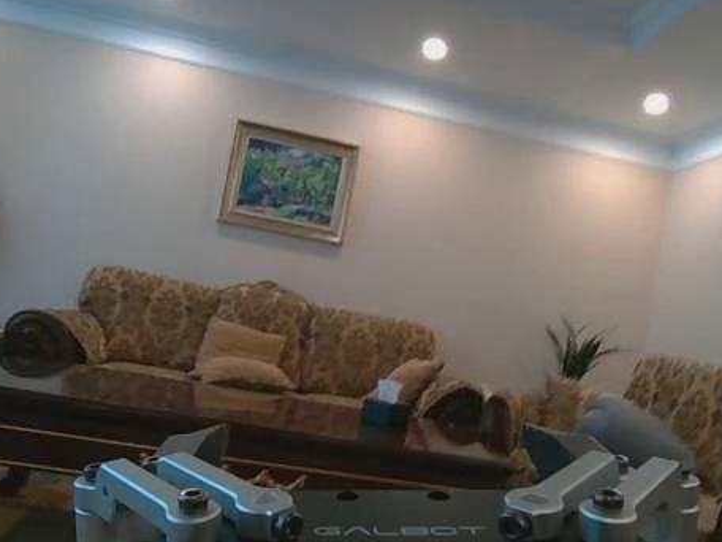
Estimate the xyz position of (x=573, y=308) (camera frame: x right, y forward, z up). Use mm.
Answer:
(1495, 4393, -264)

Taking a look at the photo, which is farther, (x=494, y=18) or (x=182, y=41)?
(x=182, y=41)

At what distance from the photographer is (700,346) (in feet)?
12.893

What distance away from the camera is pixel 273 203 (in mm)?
4059

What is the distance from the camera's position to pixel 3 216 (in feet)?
12.292

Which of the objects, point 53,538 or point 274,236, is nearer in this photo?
point 53,538

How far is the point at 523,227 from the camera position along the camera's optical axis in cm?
437.7

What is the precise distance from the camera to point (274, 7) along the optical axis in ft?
12.089

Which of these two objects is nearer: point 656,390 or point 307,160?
point 656,390

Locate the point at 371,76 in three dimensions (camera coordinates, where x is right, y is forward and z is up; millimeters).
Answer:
(67, 4245, 1306)

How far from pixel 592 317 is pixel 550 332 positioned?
44.5 cm

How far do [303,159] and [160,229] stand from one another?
1.021 m

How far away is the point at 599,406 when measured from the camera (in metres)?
2.529

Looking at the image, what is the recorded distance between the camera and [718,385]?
2.578m

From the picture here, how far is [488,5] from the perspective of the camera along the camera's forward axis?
3.268 meters

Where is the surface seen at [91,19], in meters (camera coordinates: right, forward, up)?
(-1.716, 3.950, 1.595)

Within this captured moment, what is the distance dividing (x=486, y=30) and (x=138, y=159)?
7.370 ft

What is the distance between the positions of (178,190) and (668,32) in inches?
115.51

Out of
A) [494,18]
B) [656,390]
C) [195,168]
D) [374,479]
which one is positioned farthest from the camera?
[195,168]

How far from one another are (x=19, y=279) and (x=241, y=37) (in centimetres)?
207.2

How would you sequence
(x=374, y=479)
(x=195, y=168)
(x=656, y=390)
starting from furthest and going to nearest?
(x=195, y=168), (x=656, y=390), (x=374, y=479)

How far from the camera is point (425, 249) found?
4226 mm

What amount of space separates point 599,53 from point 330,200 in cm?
182.0
